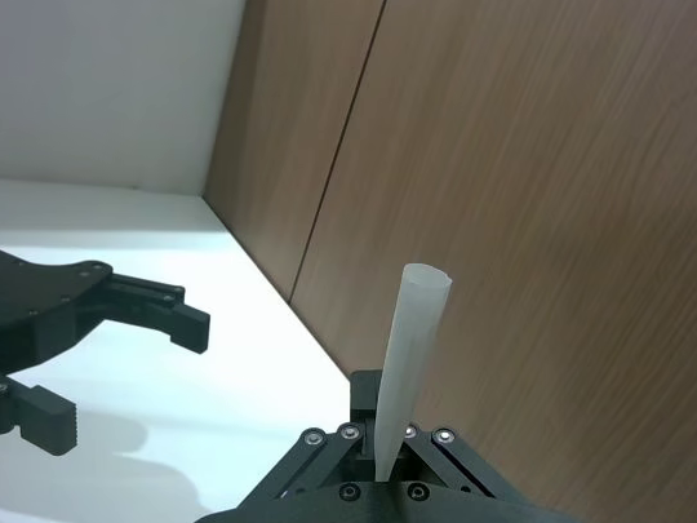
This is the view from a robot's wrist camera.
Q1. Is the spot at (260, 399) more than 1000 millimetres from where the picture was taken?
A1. No.

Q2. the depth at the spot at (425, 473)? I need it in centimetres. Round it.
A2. 13 centimetres.

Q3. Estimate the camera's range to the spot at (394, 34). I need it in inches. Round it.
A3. 21 inches.

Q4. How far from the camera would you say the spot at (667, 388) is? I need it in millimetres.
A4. 325 millimetres.

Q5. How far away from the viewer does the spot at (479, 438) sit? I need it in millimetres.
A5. 444 millimetres.

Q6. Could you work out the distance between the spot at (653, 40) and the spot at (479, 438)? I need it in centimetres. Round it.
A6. 33 centimetres.

